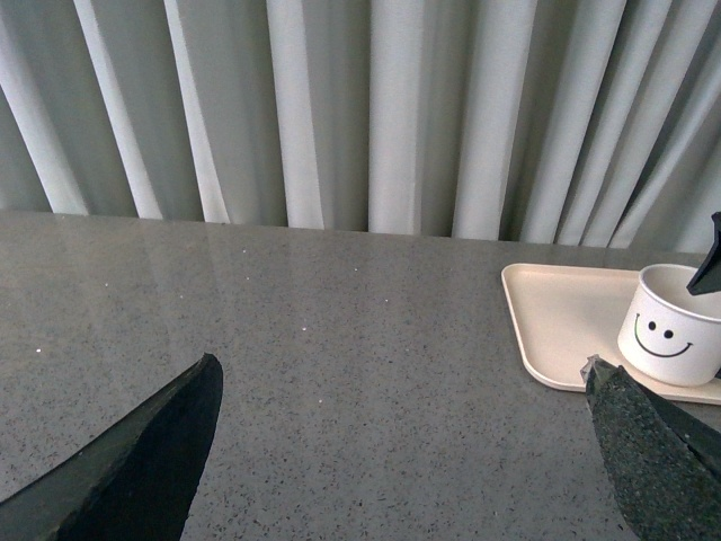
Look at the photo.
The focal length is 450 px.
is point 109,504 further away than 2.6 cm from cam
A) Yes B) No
A
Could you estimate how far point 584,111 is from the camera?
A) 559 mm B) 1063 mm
A
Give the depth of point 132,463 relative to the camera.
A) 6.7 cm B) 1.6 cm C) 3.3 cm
A
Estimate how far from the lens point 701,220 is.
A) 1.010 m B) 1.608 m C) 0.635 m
C
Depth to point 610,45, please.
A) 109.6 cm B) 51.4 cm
B
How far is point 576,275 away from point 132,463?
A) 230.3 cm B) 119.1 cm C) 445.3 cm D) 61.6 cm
D
